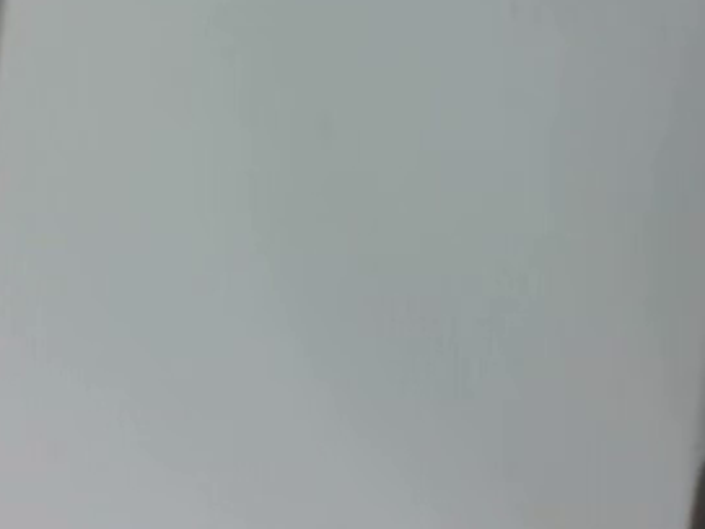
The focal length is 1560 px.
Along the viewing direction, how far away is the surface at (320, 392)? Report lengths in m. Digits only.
0.241
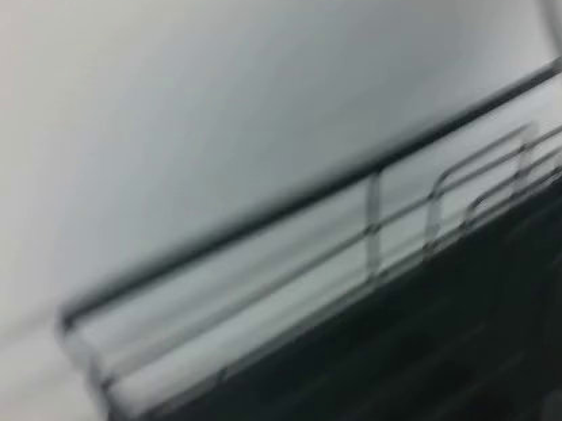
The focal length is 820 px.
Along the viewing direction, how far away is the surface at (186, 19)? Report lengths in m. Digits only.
0.409
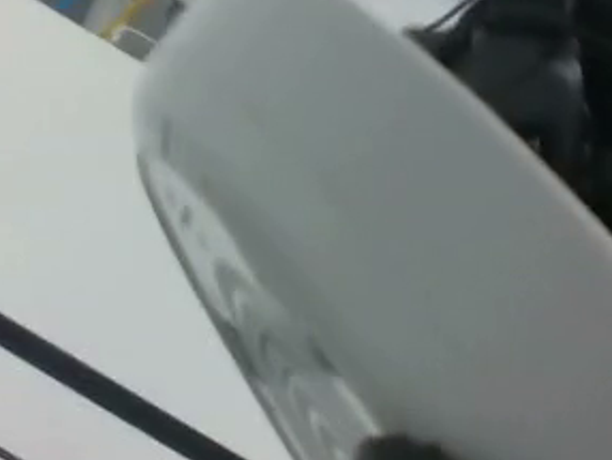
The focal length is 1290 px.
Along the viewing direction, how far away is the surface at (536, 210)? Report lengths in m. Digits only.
0.104
